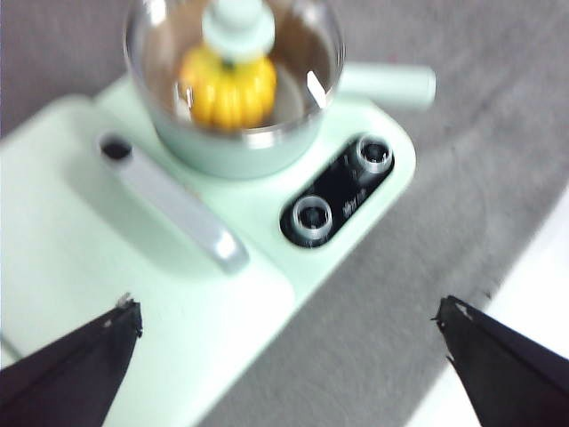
Q: I need the actual distance from point <550, 248> to point <476, 294>, not the on-screen one.
A: It's about 102 mm.
Q: At what distance from the camera does point <550, 248> appear?
A: Approximately 431 mm.
Q: Which is at a greater distance from the camera, point <476, 294> or point <447, 97>?
A: It's point <447, 97>.
Q: camera to point <54, 58> distance pls
A: 431 mm.
Q: Depth of point <89, 24> from the viewer?
A: 448 mm, roughly.
